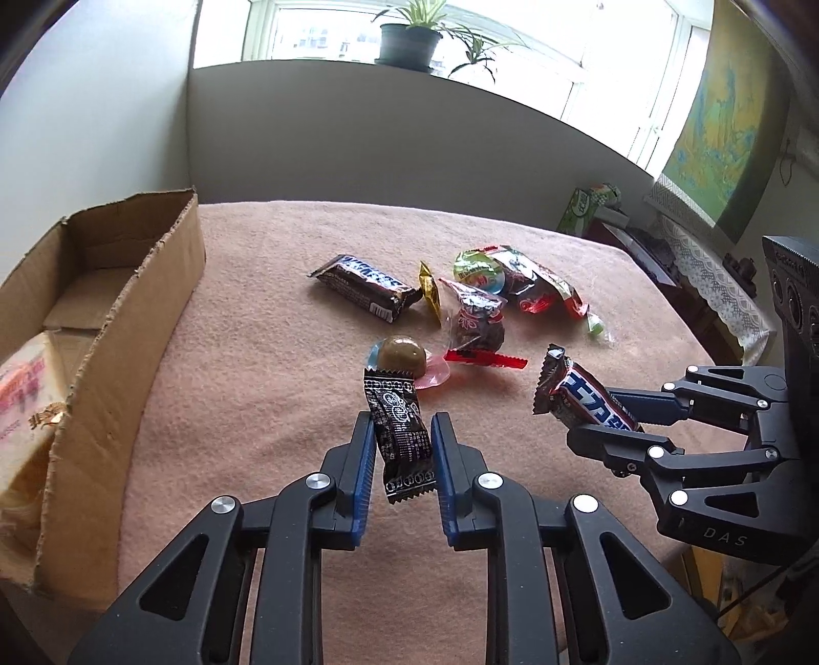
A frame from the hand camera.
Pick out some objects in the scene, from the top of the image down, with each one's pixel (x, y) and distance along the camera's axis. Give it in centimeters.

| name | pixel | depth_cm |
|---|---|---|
| cardboard box | [582, 206] | 79.3 |
| green wrapped candy | [474, 268] | 24.7 |
| red candy wrapper | [534, 288] | 24.2 |
| red candy wrapper | [477, 332] | 18.4 |
| brown round candy | [396, 353] | 17.2 |

